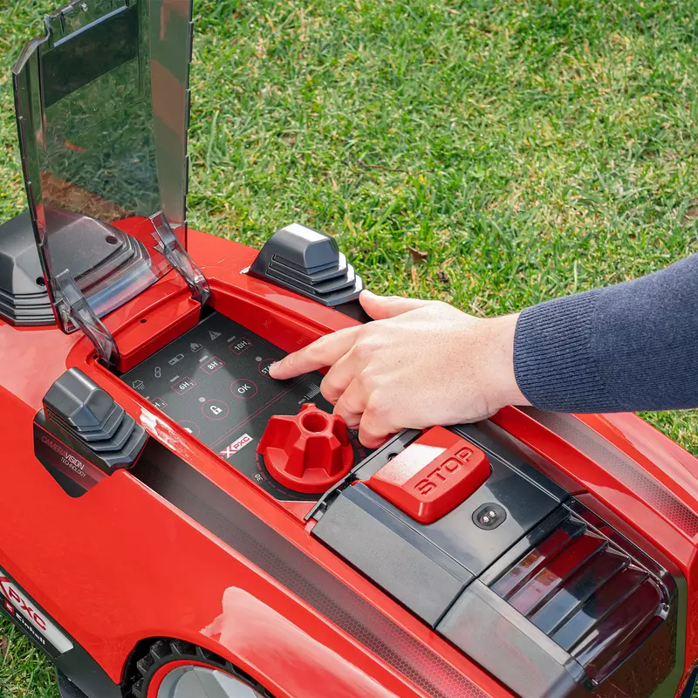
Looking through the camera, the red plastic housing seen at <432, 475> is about thirty-six inches away.
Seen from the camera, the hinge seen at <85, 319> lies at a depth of forty inches.
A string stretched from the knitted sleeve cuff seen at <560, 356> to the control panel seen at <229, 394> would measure ten inches.
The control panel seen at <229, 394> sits forty-one inches from the camera.
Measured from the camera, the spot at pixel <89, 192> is forty inches away.
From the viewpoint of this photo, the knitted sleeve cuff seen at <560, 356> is thirty-six inches away.
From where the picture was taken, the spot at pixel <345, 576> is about thirty-six inches away.
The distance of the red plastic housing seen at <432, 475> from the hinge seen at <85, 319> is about eleven inches.
